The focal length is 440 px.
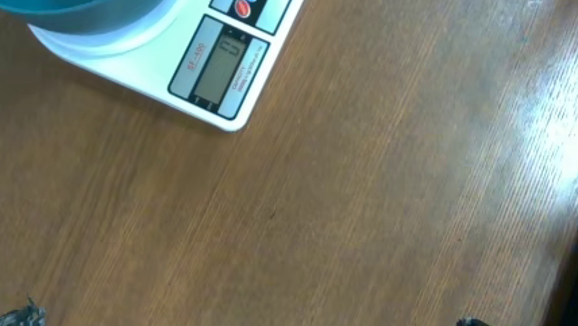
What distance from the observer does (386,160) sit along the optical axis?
13.21 inches

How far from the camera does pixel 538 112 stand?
34.4cm

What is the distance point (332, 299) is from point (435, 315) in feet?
0.238

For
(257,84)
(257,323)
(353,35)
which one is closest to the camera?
(257,323)

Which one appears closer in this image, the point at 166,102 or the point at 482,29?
the point at 166,102

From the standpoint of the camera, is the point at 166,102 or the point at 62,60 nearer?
the point at 166,102

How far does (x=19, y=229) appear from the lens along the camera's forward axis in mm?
322

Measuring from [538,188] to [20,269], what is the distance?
391mm

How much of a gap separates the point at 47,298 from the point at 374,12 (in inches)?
13.24

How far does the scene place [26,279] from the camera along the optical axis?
31.4cm

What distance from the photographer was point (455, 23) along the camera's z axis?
35.9cm

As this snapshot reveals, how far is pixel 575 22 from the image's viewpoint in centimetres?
35.9

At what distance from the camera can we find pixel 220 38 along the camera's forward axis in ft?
1.094

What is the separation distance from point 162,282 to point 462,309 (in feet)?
0.709

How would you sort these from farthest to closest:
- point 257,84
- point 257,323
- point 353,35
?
1. point 353,35
2. point 257,84
3. point 257,323

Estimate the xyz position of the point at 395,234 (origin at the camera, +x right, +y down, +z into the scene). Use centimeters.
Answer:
(7.6, 5.2, 32.4)

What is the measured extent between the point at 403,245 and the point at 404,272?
0.063ft

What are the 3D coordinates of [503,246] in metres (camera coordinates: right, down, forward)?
(0.153, 0.060, 0.323)

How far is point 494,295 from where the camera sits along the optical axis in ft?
1.038

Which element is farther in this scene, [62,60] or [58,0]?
[62,60]

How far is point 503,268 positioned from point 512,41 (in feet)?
0.569

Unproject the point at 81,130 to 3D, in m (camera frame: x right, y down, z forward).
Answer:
(-0.165, -0.026, 0.338)

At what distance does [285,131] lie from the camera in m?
0.339
